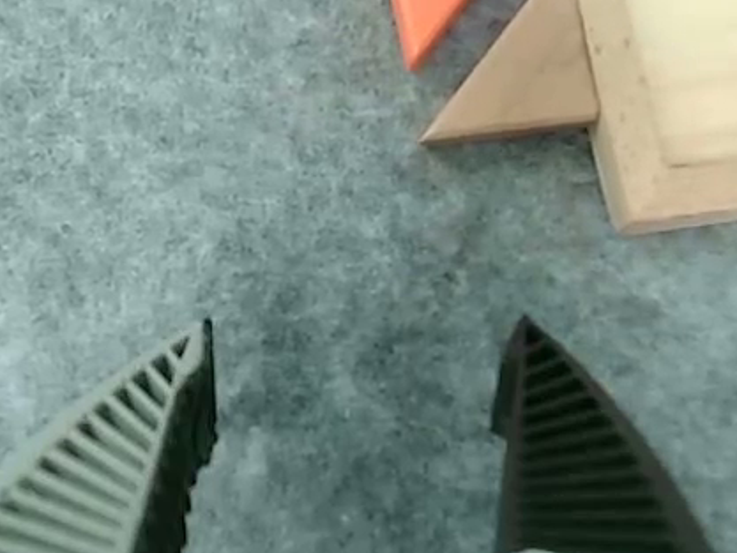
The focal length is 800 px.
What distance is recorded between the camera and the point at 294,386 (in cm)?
13.5

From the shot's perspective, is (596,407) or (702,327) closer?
(596,407)

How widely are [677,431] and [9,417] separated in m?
0.110

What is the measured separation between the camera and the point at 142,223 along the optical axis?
13.8 centimetres

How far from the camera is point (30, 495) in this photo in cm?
8.7

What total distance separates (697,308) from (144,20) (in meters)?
0.112

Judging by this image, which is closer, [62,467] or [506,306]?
[62,467]

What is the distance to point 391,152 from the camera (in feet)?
0.479

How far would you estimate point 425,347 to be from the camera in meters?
0.139

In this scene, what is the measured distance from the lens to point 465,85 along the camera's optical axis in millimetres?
142

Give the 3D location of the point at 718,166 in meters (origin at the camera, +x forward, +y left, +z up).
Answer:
(0.145, -0.060, 0.019)

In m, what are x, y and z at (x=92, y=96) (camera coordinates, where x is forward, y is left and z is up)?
(0.141, 0.050, 0.033)

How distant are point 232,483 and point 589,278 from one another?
70 mm

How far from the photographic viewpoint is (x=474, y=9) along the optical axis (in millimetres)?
153

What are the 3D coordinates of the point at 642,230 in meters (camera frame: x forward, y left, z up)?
(0.146, -0.047, 0.008)

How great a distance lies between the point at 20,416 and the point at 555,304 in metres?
0.092

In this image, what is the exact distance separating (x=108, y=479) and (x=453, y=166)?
8.4 cm

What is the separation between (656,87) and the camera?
14.5 cm

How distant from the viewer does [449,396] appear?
0.138 metres

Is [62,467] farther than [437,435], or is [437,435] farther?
[437,435]

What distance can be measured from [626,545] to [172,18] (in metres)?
0.115
